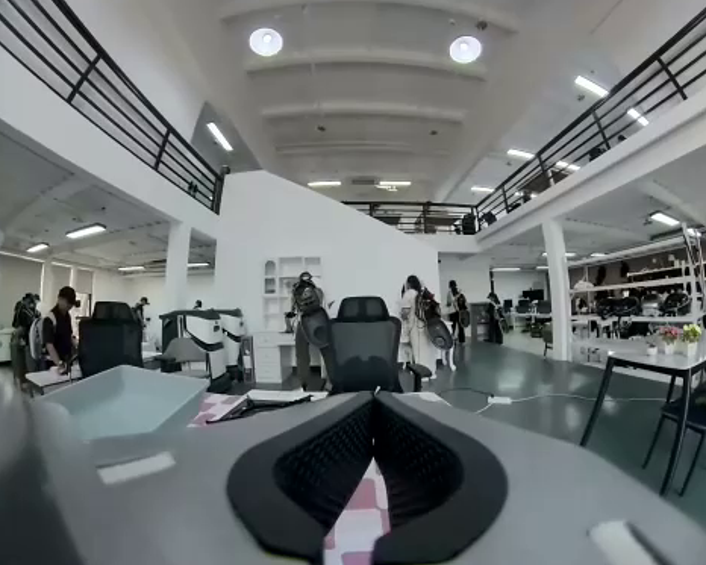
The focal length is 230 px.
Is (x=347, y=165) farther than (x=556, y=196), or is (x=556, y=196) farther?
(x=347, y=165)

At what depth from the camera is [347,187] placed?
852.1 cm

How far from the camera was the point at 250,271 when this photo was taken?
3946 millimetres

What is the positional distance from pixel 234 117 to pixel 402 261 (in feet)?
16.732

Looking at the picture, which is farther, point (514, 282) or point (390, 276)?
point (514, 282)

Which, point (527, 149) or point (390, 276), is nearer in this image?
point (390, 276)

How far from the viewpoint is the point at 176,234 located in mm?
3151

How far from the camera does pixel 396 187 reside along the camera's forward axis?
27.782ft

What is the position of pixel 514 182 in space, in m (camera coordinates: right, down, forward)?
(3.751, -2.404, 4.407)

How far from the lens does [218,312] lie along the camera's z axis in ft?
10.443

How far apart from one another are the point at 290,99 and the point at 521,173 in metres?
6.077

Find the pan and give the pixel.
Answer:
(124, 399)

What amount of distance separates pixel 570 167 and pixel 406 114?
4.501 metres

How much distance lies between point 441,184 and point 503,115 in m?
3.754

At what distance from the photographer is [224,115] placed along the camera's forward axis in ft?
13.865

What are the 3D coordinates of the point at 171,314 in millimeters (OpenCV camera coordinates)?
(-2286, 387, 2520)

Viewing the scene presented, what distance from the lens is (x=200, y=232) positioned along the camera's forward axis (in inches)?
145.59

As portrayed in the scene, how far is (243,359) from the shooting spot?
3.307m
